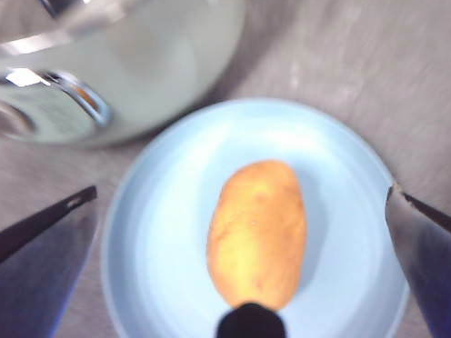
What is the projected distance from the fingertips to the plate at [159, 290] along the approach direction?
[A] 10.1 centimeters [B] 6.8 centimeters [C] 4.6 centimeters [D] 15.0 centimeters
[A]
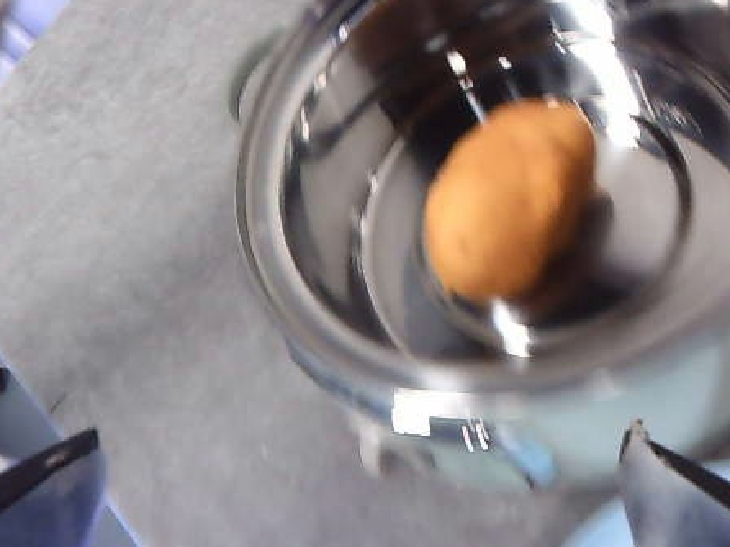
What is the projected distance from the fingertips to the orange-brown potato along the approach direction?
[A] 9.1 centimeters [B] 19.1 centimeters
[B]
